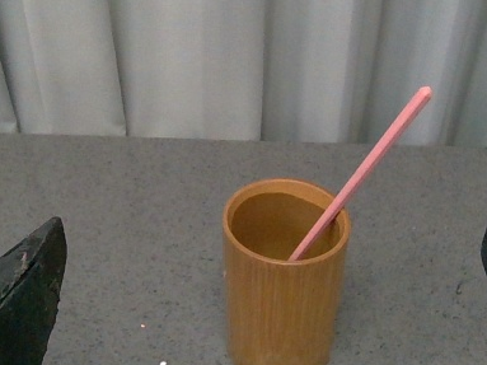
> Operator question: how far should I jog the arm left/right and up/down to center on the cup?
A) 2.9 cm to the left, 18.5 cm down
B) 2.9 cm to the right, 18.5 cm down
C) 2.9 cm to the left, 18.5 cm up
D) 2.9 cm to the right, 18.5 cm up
B)
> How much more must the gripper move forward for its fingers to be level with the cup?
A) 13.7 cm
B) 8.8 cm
A)
